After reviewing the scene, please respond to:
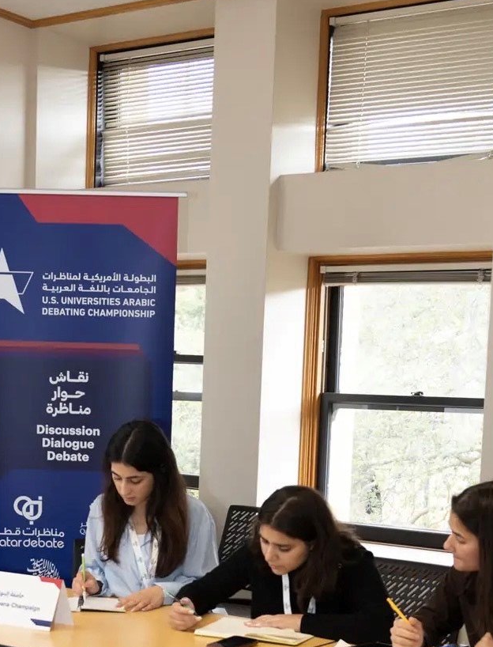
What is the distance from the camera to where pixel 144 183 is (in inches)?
237

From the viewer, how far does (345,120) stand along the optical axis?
18.1 ft

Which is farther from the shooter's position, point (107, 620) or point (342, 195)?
point (342, 195)

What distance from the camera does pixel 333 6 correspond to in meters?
5.54

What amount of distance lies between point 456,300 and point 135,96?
2.10 metres

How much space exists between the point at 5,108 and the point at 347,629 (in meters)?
3.66

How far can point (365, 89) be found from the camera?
5493 millimetres

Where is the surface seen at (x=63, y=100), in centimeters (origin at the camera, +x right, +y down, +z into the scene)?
(-97, -118, 614)

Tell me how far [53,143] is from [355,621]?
12.0 feet

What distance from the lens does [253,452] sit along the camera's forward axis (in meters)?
5.21

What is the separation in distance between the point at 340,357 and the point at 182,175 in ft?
4.09

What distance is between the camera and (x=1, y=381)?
14.7ft

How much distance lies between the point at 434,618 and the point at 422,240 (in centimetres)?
223

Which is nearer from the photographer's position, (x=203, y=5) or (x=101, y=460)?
(x=101, y=460)

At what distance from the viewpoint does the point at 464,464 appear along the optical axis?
5145 mm

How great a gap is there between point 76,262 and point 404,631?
220 cm

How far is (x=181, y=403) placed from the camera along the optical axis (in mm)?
5836

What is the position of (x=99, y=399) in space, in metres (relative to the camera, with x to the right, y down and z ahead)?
(-0.58, 0.30, 4.51)

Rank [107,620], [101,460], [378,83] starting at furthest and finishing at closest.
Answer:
[378,83], [101,460], [107,620]

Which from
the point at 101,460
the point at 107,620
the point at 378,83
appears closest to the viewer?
the point at 107,620

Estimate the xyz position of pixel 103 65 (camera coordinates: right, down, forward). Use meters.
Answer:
(-0.78, -1.40, 6.31)

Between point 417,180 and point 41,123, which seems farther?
point 41,123

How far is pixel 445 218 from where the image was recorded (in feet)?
16.2
